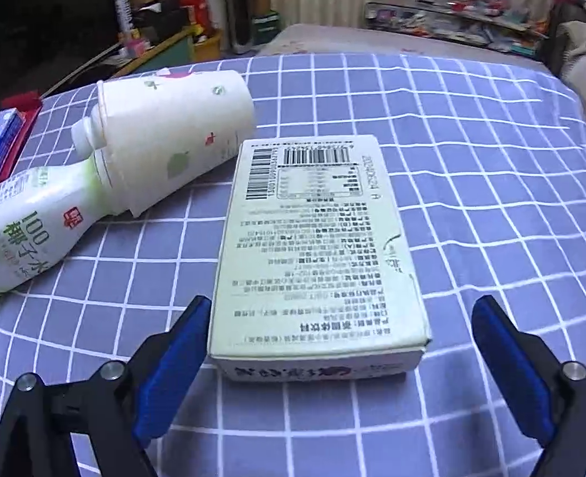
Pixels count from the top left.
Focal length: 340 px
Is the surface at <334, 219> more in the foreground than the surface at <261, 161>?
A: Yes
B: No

A

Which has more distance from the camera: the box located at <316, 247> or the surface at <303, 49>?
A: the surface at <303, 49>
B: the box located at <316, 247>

A

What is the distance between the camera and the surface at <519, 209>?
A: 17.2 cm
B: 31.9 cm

A

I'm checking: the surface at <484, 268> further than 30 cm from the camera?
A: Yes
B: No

B

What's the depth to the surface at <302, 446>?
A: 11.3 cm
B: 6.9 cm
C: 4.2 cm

A

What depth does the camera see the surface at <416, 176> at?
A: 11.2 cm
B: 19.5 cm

B

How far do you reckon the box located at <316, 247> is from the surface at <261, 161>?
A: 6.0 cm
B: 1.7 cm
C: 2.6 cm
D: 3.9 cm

A

